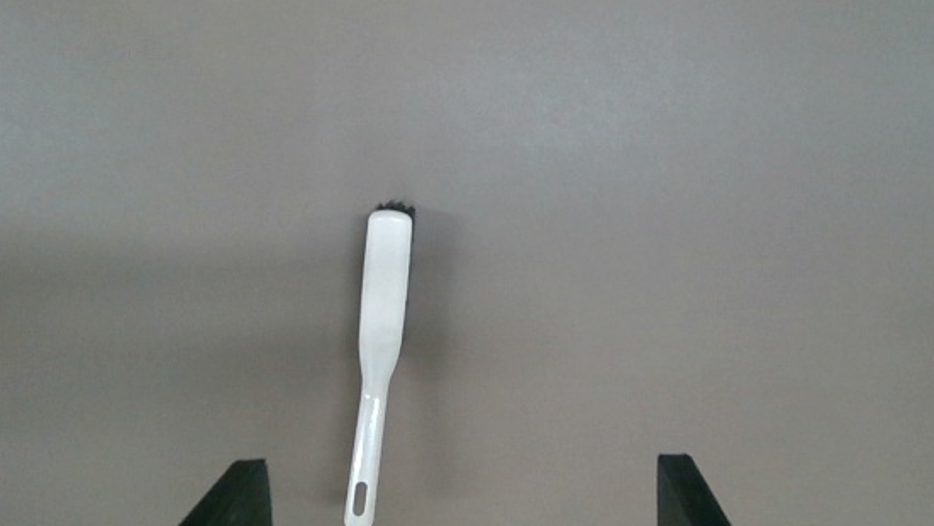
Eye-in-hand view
(1) Exercise: find the lateral displacement from the fingertips to the brush handle located at (373, 402). Tell me briefly.
Solution: Approximately 0.106 m to the left.
(2) Along the gripper's forward direction, how far do the fingertips have left to the brush handle located at (373, 402)? Tell me briefly.
Solution: 0.411 m ahead.
